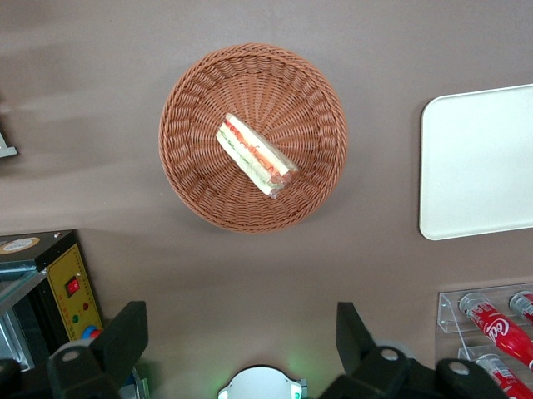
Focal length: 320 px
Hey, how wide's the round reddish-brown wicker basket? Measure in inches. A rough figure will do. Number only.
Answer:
11
